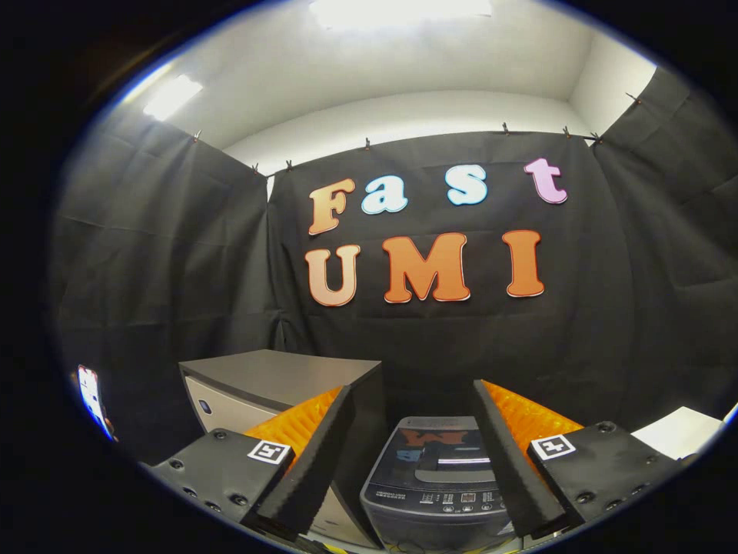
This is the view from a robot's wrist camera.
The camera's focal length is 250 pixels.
<question>From this vantage point, how far off is the grey cabinet at pixel x=275, y=380 in cm? Roughly is fine. Answer in JSON.</question>
<answer>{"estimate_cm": 47}</answer>
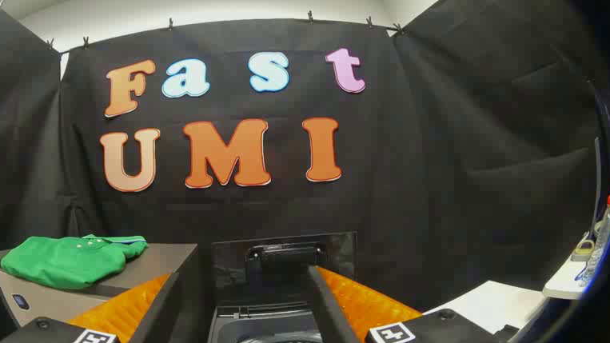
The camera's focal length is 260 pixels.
<question>From this vantage point, how far off is the grey cabinet at pixel x=161, y=257 in cm? Roughly is fine. Answer in JSON.</question>
<answer>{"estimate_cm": 48}</answer>
